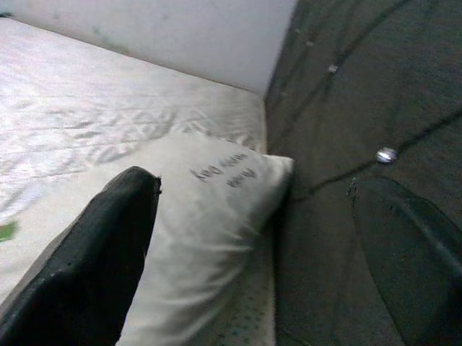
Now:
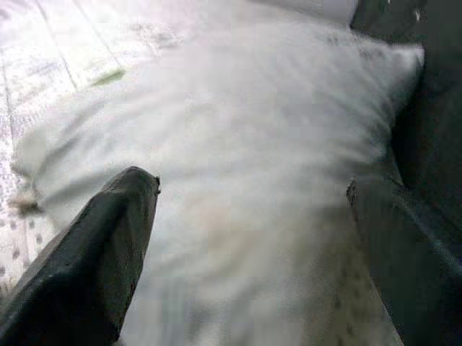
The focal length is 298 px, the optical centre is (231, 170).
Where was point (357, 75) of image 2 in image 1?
[219, 208]
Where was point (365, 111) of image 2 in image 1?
[218, 245]
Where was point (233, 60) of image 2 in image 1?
hidden
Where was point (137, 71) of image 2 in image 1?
[24, 224]
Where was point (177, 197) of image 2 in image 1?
out of view
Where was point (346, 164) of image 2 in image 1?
[183, 311]
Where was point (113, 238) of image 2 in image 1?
on the gripper
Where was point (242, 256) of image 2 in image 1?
out of view
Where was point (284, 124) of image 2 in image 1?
hidden
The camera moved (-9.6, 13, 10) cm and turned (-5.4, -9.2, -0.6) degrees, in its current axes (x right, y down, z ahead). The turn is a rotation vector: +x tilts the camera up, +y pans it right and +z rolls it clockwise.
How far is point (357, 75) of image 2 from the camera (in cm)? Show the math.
In image 1: (219, 208)
Lens distortion: small
With the camera's turn undone = (219, 208) rotated by (5.4, 9.2, 0.6) degrees = (267, 180)
Shift in y = 180 − 75 = 105 px
Pixels from centre = 180 − 170 = 10 px
Depth = (focal length × move down − pixels from centre × move ahead) / shift = (298 × 13 − 10 × 10) / 105 = (3874 − 100) / 105 = 3774 / 105 = 35.9 cm
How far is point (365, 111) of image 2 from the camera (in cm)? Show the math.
In image 1: (218, 245)
Lens distortion: small
With the camera's turn undone = (218, 245) rotated by (5.4, 9.2, 0.6) degrees = (265, 216)
Shift in y = 216 − 111 = 105 px
Pixels from centre = 216 − 170 = 46 px
Depth = (focal length × move down − pixels from centre × move ahead) / shift = (298 × 13 − 46 × 10) / 105 = (3874 − 460) / 105 = 3414 / 105 = 32.5 cm
